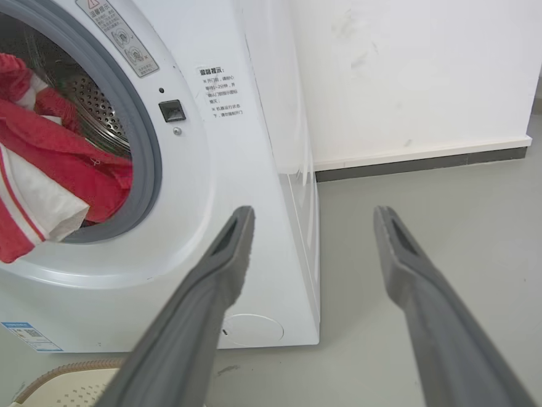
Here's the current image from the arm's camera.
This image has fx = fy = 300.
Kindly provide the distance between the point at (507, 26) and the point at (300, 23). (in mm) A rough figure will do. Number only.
525
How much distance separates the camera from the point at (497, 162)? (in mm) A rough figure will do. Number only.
877
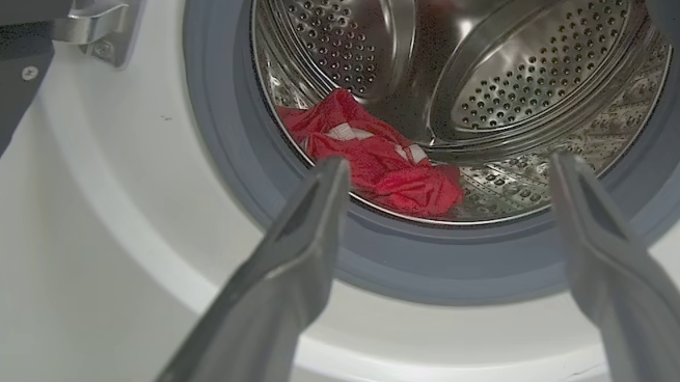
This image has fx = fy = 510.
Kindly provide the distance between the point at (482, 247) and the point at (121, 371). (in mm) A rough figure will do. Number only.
314
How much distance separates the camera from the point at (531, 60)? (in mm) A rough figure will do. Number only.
662
